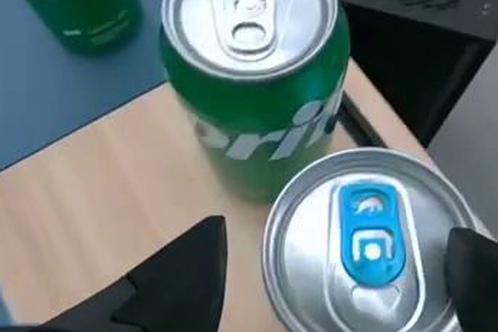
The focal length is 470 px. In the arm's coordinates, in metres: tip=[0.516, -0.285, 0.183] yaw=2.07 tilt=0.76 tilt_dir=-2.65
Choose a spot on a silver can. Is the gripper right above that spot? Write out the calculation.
Silver can: pixel (369, 259)
Where the gripper would land: (351, 256)
Error right in the picture: about 0.004 m
Error up in the picture: about 0.000 m
Picture right, in the arm's axes = (cos(yaw), sin(yaw)) = (cos(2.07), sin(2.07)) = (-0.479, 0.878)
Picture up, in the arm's axes = (-sin(yaw), cos(yaw)) = (-0.878, -0.479)
Move = error right * picture right + error up * picture up = 0.004 * (-0.479, 0.878) + 0.000 * (-0.878, -0.479) = (-0.002, 0.004) m
Target = tip + move = (0.516, -0.285) + (-0.002, 0.004) = (0.514, -0.281) m
Length of the move = sqrt((-0.002)^2 + 0.004^2) = 0.004 m
Lined up (within 0.02 m)? 0.004 < 0.02, so yes
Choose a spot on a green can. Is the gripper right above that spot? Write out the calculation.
Green can: pixel (258, 51)
Where the gripper would land: (351, 256)
Error right in the picture: about -0.026 m
Error up in the picture: about 0.060 m
Picture right, in the arm's axes = (cos(yaw), sin(yaw)) = (cos(2.07), sin(2.07)) = (-0.479, 0.878)
Picture up, in the arm's axes = (-sin(yaw), cos(yaw)) = (-0.878, -0.479)
Move = error right * picture right + error up * picture up = -0.026 * (-0.479, 0.878) + 0.060 * (-0.878, -0.479) = (-0.040, -0.052) m
Target = tip + move = (0.516, -0.285) + (-0.040, -0.052) = (0.476, -0.337) m
Length of the move = sqrt((-0.040)^2 + (-0.052)^2) = 0.066 m
Lined up (within 0.02 m)? 0.066 >= 0.02, so no
